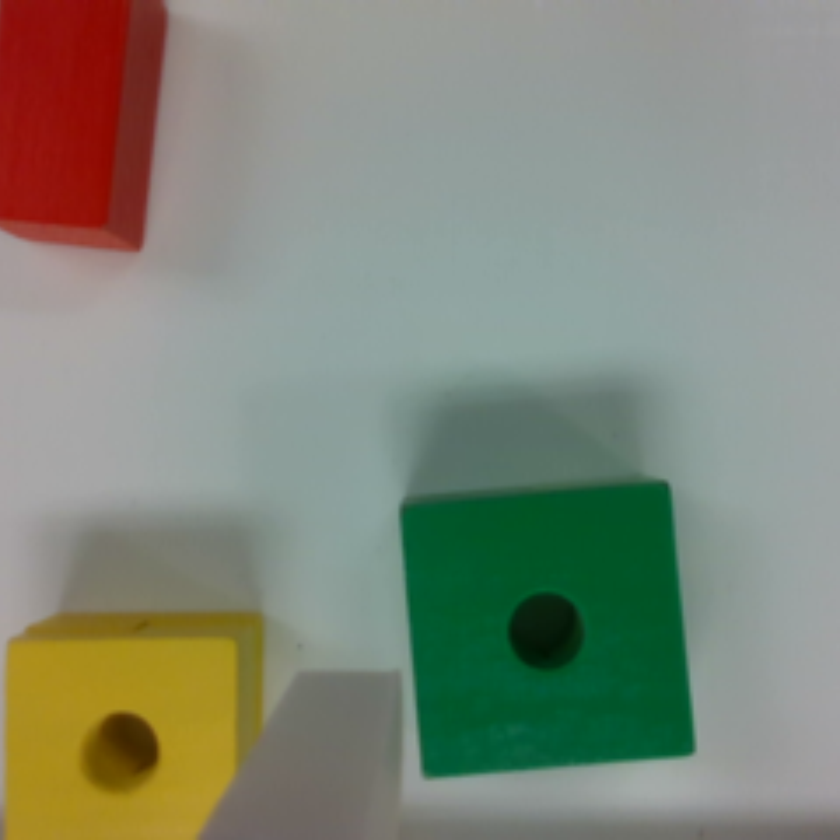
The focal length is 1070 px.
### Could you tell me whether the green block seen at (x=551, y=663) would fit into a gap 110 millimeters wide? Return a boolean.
true

